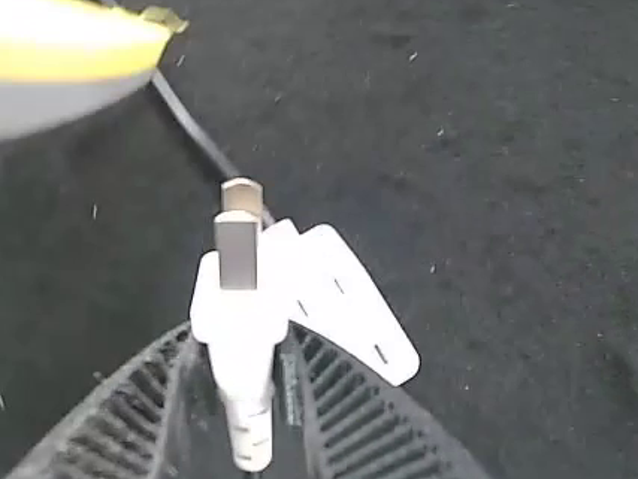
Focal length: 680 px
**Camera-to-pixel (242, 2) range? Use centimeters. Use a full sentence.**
From the lens, pixel (242, 2) is about 22.0 cm away.

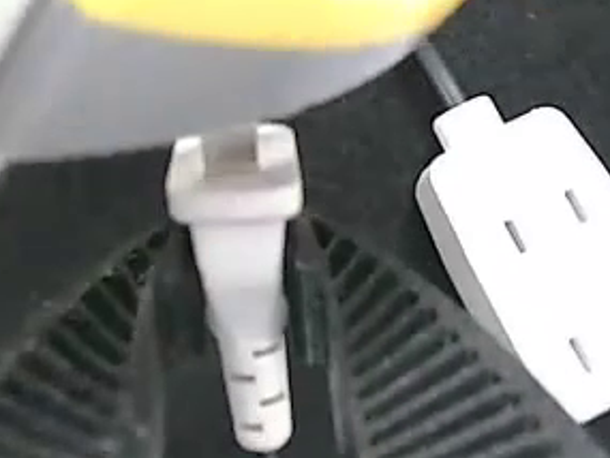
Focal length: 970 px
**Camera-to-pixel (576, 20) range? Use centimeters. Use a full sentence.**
From the lens, pixel (576, 20) is about 19.3 cm away.

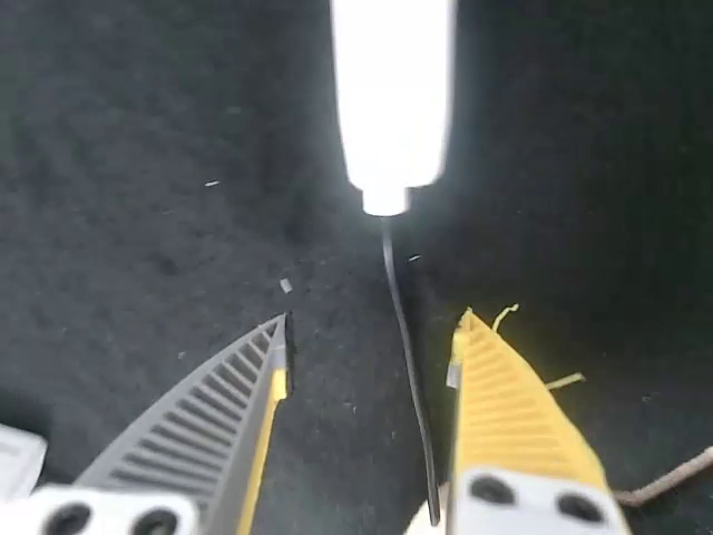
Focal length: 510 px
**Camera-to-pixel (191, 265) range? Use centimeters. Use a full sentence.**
From the lens, pixel (191, 265) is about 15.1 cm away.

